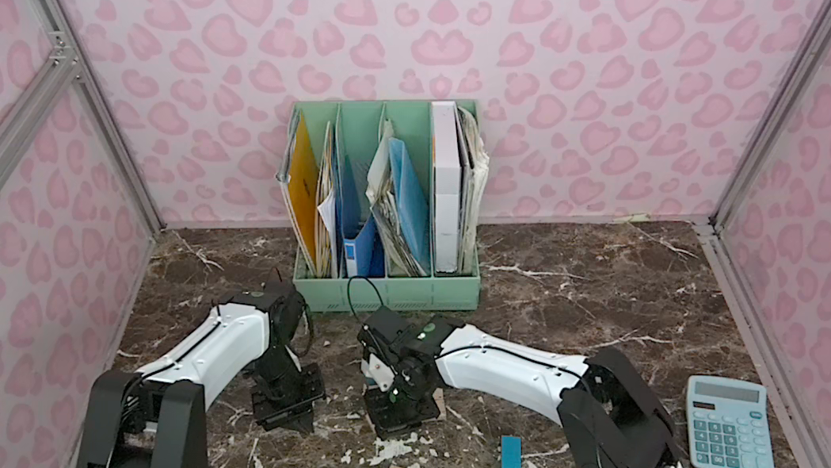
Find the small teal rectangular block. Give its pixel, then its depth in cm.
(512, 448), 91.5 cm
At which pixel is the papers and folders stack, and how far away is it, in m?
(367, 201), 0.960 m
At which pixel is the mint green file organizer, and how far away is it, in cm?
(386, 193), 95.9 cm
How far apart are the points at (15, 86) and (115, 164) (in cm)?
26.1
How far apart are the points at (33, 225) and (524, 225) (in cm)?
87.6
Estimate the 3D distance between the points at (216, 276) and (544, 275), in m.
0.638
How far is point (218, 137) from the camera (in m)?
1.116
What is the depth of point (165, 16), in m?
0.938
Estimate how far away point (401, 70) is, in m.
1.022
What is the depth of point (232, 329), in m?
0.629
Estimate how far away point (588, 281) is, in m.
1.139
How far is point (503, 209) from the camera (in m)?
1.254
